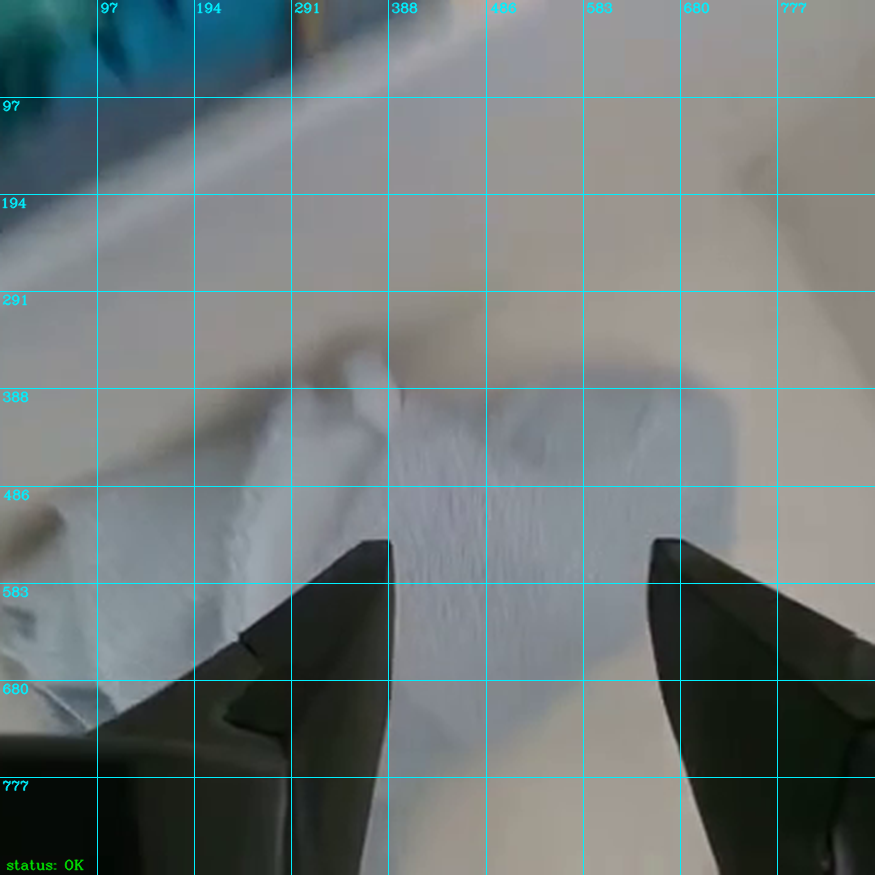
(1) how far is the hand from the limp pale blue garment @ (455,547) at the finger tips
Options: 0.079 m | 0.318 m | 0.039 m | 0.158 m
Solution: 0.158 m
